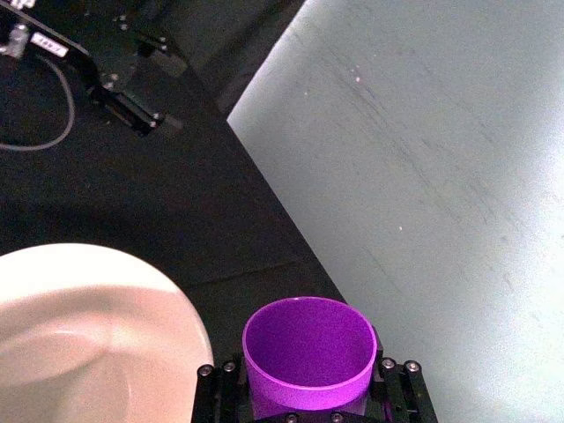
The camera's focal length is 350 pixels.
- Which is further into the scene, the spot at (332, 48) or the spot at (216, 192)?
- The spot at (332, 48)
- Along the viewing direction, how far away is the spot at (259, 335) (millimeters)?
- Around 156 mm
- Where along the depth axis is the spot at (504, 291), counting from the camera (millimeters)?
- Around 623 mm
- Which is farther from the spot the photo was taken from, the spot at (413, 271) or the spot at (144, 289)?
- The spot at (413, 271)
- Give an estimate of the distance between the spot at (332, 48) and the spot at (216, 192). Give it in millimeters.
- Around 552 mm
